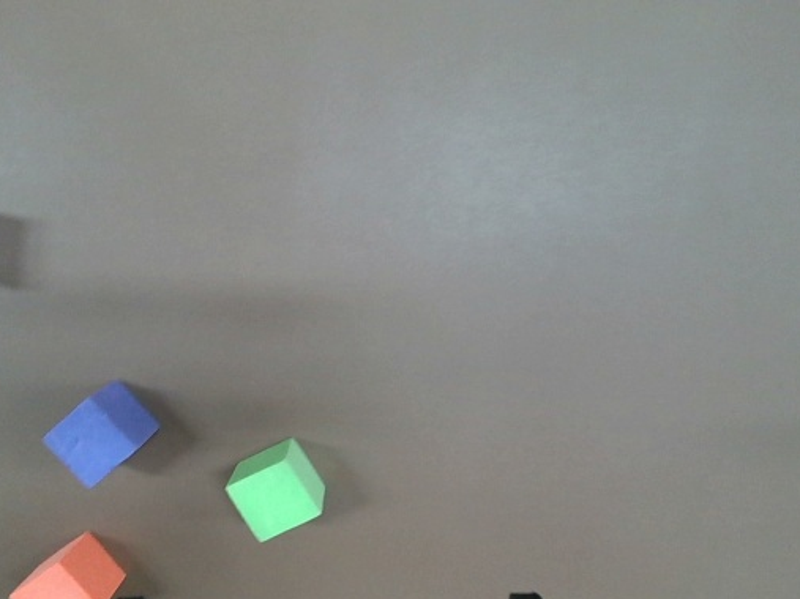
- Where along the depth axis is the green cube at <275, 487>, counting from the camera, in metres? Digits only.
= 0.516
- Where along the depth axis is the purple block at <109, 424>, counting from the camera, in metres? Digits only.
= 0.504
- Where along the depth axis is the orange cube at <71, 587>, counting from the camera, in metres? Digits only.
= 0.534
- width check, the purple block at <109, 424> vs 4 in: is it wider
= No
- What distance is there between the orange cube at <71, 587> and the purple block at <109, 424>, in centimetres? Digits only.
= 15.6
